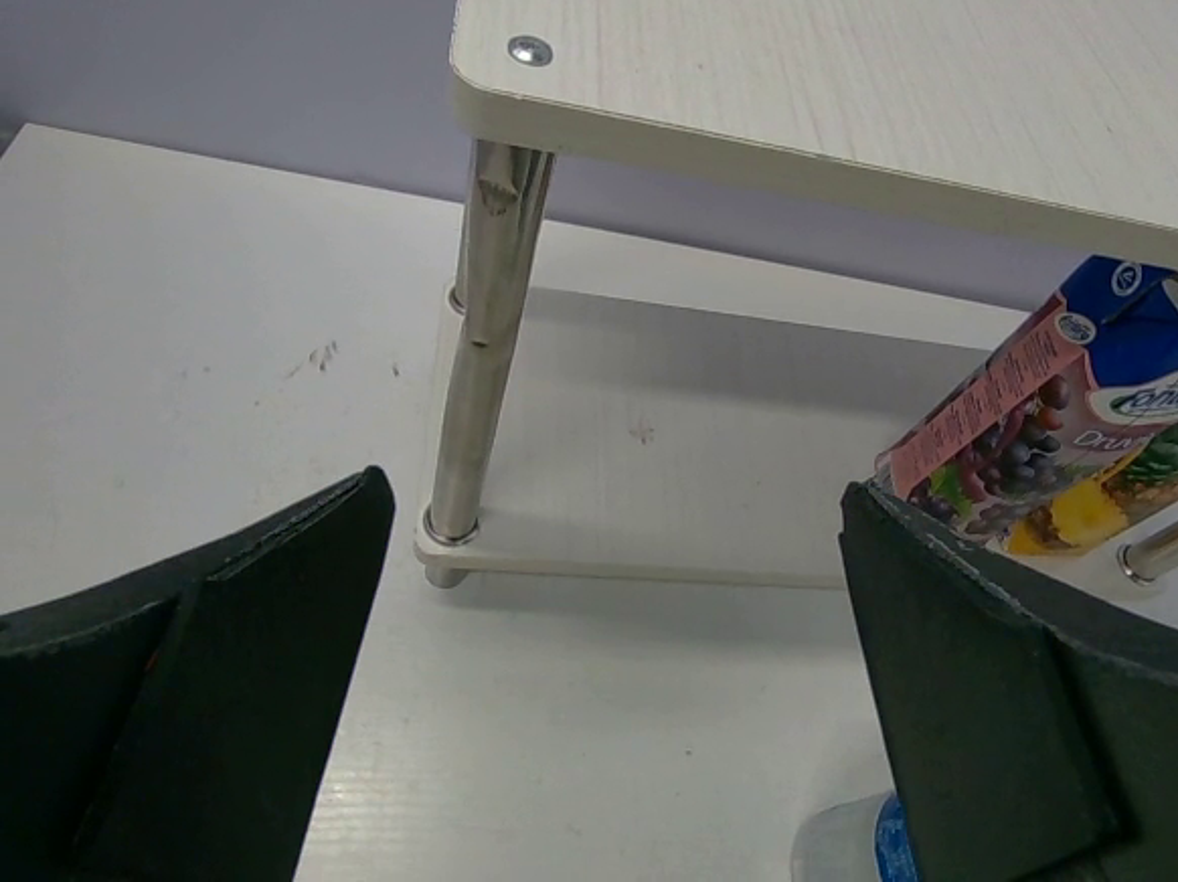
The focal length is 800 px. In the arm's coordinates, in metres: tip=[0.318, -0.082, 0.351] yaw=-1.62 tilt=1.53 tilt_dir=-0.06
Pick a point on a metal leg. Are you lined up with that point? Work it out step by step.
Metal leg: at (511, 174)
Spot straight below the gripper: (452, 812)
Gap right in the picture ≈ -0.030 m (as if seen from straight overhead; perspective puts the point's pixel right of the landing spot)
Gap up in the picture ≈ 0.116 m
Picture right, in the arm's axes = (cos(yaw), sin(yaw)) = (cos(-1.62), sin(-1.62)) = (-0.049, -0.999)
Picture up, in the arm's axes = (-sin(yaw), cos(yaw)) = (0.999, -0.049)
Move = gap right × picture right + gap up × picture up = -0.030 × (-0.049, -0.999) + 0.116 × (0.999, -0.049) = (0.117, 0.024) m
Goal = tip + move = (0.318, -0.082) + (0.117, 0.024) = (0.435, -0.058) m
Length of the move = √(0.117² + 0.024²) = 0.119 m
Lined up (within 0.02 m)? 0.119 ≥ 0.02, so no
